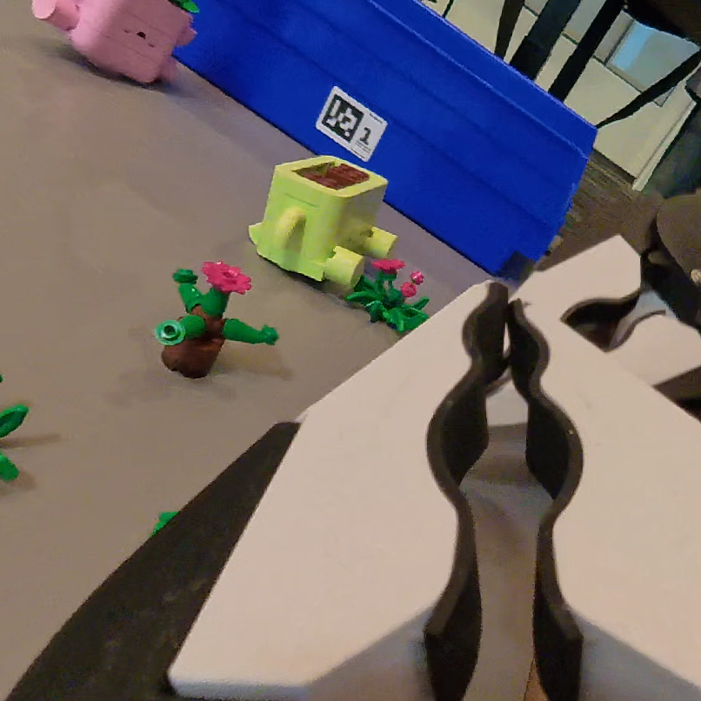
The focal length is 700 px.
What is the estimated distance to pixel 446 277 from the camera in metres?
0.428

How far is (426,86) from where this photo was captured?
432 mm

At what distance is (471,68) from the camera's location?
1.961ft

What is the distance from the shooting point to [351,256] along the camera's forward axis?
0.326 meters

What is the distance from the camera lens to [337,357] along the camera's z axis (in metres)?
0.299

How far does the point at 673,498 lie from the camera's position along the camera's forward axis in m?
0.077
